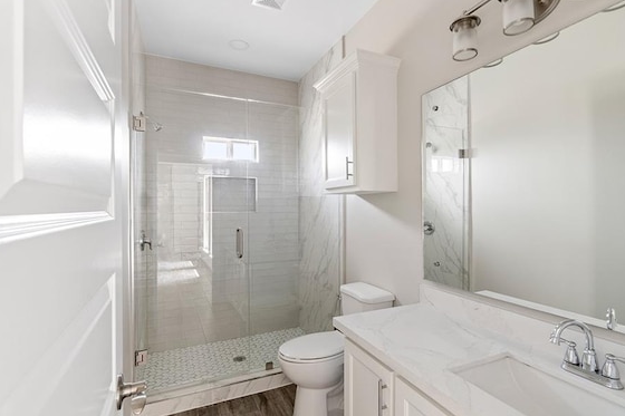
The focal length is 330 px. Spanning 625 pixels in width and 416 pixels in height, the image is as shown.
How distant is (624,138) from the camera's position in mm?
968

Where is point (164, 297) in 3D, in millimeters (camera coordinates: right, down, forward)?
(-1242, 754, 2831)

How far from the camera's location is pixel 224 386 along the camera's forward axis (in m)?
2.38

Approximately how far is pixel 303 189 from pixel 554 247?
226cm

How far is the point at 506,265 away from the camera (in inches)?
53.4

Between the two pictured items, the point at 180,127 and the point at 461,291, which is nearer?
the point at 461,291

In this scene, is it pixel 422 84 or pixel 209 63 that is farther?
pixel 209 63

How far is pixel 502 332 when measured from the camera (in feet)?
4.27

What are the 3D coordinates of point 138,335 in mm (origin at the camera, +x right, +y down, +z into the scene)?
(-1275, 939, 2485)

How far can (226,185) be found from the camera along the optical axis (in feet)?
9.72

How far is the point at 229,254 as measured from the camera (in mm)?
3019

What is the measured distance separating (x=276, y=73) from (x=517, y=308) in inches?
116

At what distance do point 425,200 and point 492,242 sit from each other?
16.8 inches

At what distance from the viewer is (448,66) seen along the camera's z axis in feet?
5.37

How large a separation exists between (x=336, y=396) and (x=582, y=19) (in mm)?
2200

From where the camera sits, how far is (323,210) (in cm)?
293

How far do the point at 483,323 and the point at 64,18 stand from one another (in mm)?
1607

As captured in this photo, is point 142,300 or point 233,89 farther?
point 233,89

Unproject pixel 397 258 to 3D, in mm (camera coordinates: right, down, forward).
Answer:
(528, 309, 1991)

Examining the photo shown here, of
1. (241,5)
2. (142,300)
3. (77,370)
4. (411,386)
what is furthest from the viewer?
(142,300)

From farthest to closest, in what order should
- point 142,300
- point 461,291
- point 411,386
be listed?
1. point 142,300
2. point 461,291
3. point 411,386

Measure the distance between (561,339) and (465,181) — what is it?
2.52 ft

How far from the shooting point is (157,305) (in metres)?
2.80
